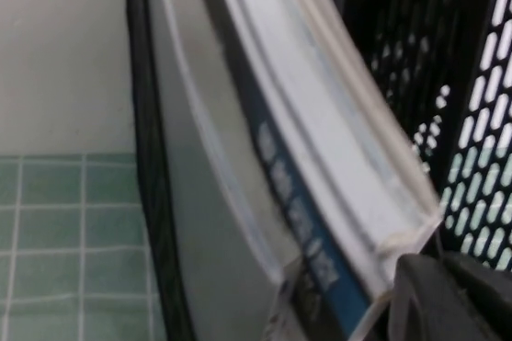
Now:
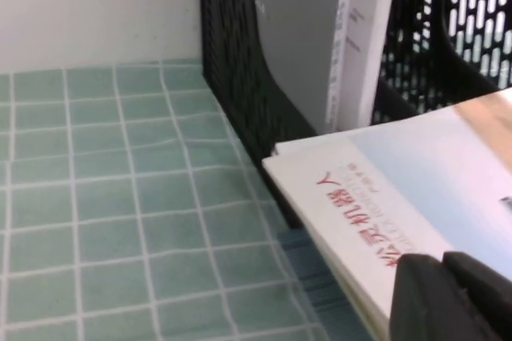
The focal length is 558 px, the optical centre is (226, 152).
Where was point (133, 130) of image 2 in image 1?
[25, 266]
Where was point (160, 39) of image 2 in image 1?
[87, 132]
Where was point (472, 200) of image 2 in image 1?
out of view
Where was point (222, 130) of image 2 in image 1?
[142, 278]
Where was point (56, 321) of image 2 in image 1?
out of view
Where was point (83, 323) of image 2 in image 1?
out of view
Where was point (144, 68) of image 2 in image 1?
[64, 163]
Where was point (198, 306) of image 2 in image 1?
out of view
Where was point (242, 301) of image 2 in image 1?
out of view
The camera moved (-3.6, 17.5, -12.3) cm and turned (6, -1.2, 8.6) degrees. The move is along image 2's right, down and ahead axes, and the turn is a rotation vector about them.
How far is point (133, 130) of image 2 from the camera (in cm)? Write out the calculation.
Same point in image 1: (25, 266)
Lens distortion: small
Without the rotation = (25, 266) rotated by (-6, 1.2, -8.6) degrees = (56, 356)
Parallax in y = 356 - 130 = 226 px
Pixels from centre = 356 - 152 = 204 px
Depth = (focal length * move down - pixels from centre * move ahead) / parallax = (558 * 17.5 - 204 * (-12.3)) / 226 = (9765 - (-2509.2)) / 226 = 12274.2 / 226 = 54.3 cm
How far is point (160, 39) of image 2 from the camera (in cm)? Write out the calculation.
Same point in image 1: (87, 132)
Lens distortion: small
Without the rotation = (87, 132) rotated by (-6, 1.2, -8.6) degrees = (102, 210)
Parallax in y = 210 - 39 = 171 px
Pixels from centre = 210 - 152 = 58 px
Depth = (focal length * move down - pixels from centre * move ahead) / parallax = (558 * 17.5 - 58 * (-12.3)) / 171 = (9765 - (-713.4)) / 171 = 10478.4 / 171 = 61.3 cm
